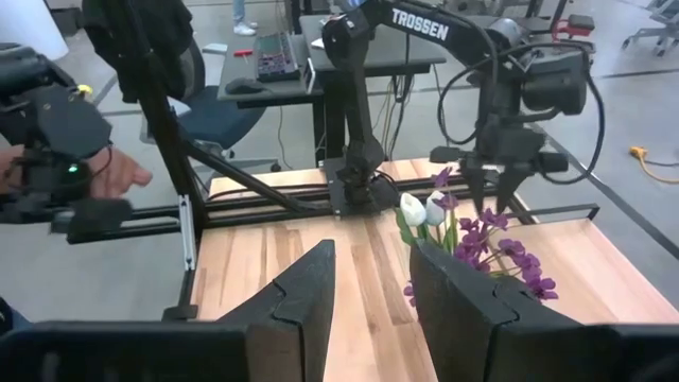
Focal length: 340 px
[request] From the camera, how far is the spot at (534, 253)?
[reply] 0.538 m, roughly.
[request] What distance separates the spot at (534, 253) from the spot at (658, 299)?
[reply] My estimate is 0.162 m.
[request] how far between the spot at (69, 300) and the spot at (480, 70)
[reply] 1.941 m or so.
